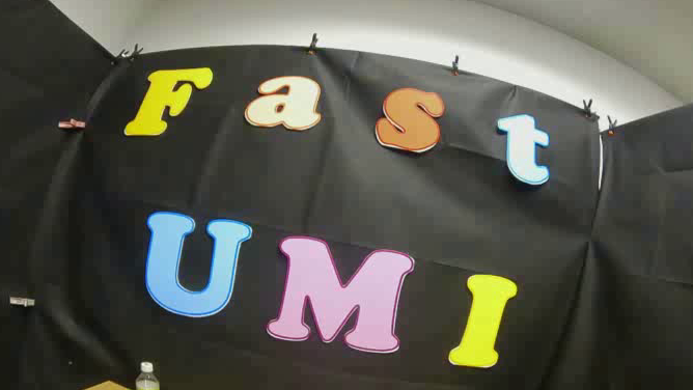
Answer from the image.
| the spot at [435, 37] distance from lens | 125.0 cm |
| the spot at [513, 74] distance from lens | 118.3 cm |
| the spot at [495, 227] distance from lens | 91.6 cm |
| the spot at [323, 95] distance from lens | 105.9 cm |
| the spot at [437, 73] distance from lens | 111.0 cm |
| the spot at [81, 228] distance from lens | 91.4 cm |
